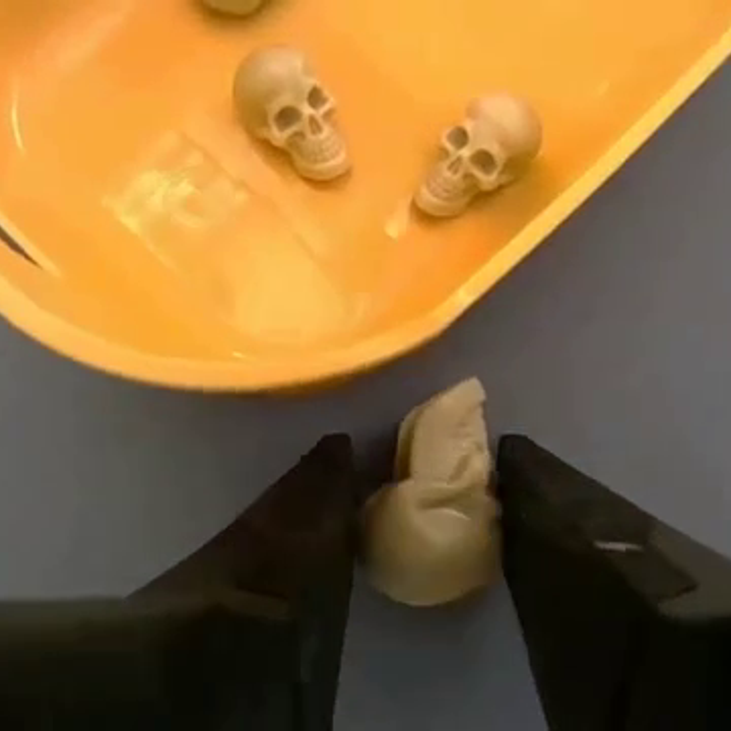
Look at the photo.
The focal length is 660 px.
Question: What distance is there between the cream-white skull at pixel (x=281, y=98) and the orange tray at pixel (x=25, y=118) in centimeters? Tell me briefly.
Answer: They're about 4.4 cm apart.

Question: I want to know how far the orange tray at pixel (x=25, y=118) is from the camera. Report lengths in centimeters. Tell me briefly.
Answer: Maybe 11.2 cm.

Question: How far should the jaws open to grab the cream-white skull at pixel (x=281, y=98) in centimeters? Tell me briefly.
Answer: 1.3 cm wide.

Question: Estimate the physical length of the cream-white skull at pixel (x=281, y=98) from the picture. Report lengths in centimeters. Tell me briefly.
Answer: My estimate is 2.4 cm.

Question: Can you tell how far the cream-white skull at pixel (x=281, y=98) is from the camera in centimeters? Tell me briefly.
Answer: Its depth is about 10.8 cm.

